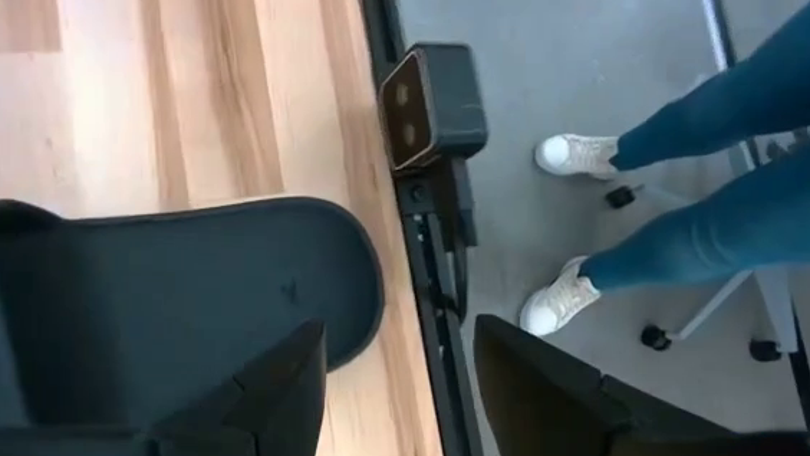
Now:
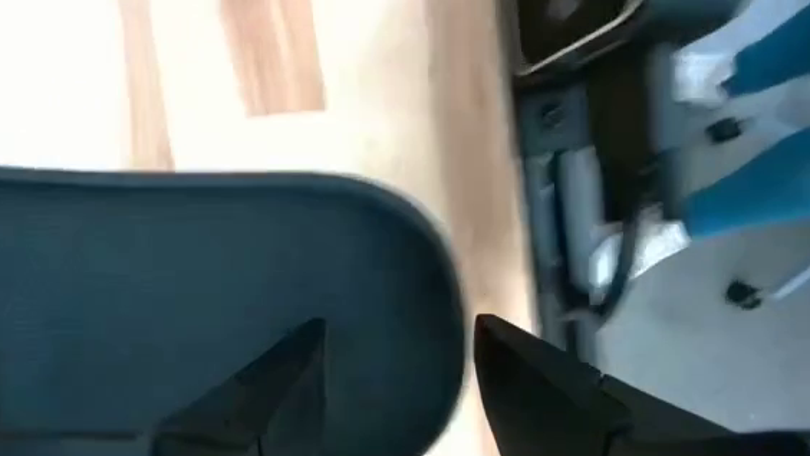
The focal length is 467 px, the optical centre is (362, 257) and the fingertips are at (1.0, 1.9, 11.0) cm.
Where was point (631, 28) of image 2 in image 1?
[437, 149]
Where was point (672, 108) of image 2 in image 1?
[466, 189]
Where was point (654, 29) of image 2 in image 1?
[447, 150]
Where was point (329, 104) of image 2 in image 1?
[285, 187]
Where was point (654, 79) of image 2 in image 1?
[456, 175]
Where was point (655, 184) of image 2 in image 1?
[465, 229]
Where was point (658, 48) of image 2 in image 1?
[454, 159]
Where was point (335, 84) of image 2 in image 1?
[288, 175]
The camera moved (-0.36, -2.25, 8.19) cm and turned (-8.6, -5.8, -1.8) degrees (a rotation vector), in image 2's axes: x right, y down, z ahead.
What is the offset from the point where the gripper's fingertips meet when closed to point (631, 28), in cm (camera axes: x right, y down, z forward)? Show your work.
Match in image 1: (437, 149)
Lens distortion: small
Corrected for the turn = (437, 149) rotated by (8.6, 5.8, 1.8) degrees = (496, 72)
Parallax in x = 496 − 631 = -135 px
Pixels from centre = 496 − 362 = 134 px
Depth = (focal length × move right − pixels from centre × move ahead) / parallax = (467 × (-0.36) − 134 × 8.19) / (-135) = (-168.12 − 1097.46) / (-135) = -1265.58 / (-135) = 9.4 cm
Right of the camera = (x − centre x) × depth / focal length = (631 − 362) × 9.4 / 467 = 5.4 cm
Down from the camera = (y − centre y) × depth / focal length = (28 − 257) × 9.4 / 467 = -4.6 cm
Offset = (right, down, depth) − fingertips = (5.4, -4.6, 9.4) − (1.0, 1.9, 11.0) = (4.4, -6.5, -1.6) cm
Is that point where the fingertips would close? no
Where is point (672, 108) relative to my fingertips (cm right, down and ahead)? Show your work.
Match in image 1: (466, 189)
Lens distortion: small
Corrected for the turn = (466, 189) rotated by (8.6, 5.8, 1.8) degrees = (525, 116)
Parallax in x = 525 − 672 = -147 px
Pixels from centre = 525 − 362 = 163 px
Depth = (focal length × move right − pixels from centre × move ahead) / parallax = (467 × (-0.36) − 163 × 8.19) / (-147) = (-168.12 − 1334.97) / (-147) = -1503.09 / (-147) = 10.2 cm
Right of the camera = (x − centre x) × depth / focal length = (672 − 362) × 10.2 / 467 = 6.8 cm
Down from the camera = (y − centre y) × depth / focal length = (108 − 257) × 10.2 / 467 = -3.3 cm
Offset = (right, down, depth) − fingertips = (6.8, -3.3, 10.2) − (1.0, 1.9, 11.0) = (5.8, -5.2, -0.8) cm
Is that point where the fingertips would close? no
